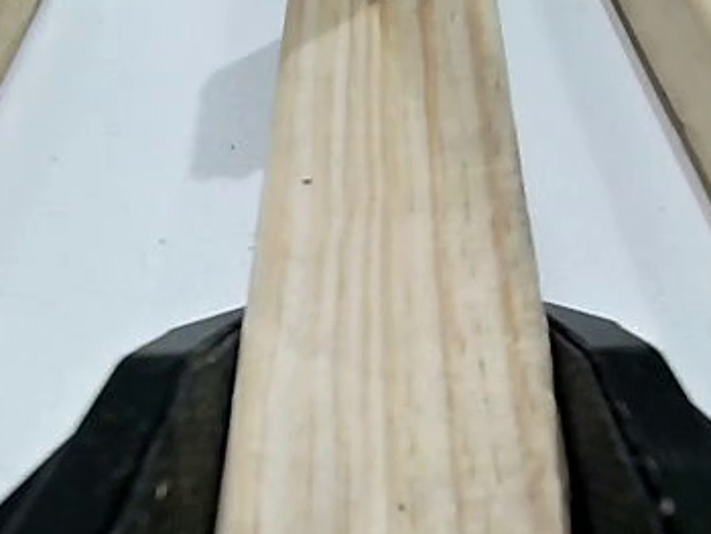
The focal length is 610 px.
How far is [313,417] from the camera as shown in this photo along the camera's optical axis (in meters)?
0.073

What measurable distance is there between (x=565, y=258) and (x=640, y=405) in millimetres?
46

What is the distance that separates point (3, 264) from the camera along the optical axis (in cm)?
11.4

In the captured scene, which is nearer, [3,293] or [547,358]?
[547,358]

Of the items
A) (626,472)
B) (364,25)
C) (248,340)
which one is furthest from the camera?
(364,25)

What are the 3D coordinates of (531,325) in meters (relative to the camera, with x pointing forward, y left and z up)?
(0.075, -0.022, -0.007)

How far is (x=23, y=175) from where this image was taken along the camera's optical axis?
0.410 ft

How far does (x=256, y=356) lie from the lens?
7.8 cm

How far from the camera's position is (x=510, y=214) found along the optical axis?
0.278 feet

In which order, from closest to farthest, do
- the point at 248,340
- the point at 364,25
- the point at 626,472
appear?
the point at 626,472 → the point at 248,340 → the point at 364,25

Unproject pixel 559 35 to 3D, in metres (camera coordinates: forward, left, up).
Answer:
(0.139, -0.047, 0.053)

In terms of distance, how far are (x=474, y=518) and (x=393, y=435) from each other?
0.013 m

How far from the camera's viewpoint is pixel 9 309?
0.109 metres

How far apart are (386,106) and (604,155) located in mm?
48

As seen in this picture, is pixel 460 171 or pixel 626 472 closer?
pixel 626 472

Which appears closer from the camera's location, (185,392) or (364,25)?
(185,392)

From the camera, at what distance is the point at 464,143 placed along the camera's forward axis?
92 millimetres

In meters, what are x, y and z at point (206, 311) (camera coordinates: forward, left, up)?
(0.106, 0.025, -0.008)

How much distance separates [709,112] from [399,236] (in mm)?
69

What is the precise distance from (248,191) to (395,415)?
0.062 m

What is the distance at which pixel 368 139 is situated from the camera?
3.75 inches

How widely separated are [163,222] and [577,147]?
8.0cm

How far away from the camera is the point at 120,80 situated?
0.456 feet
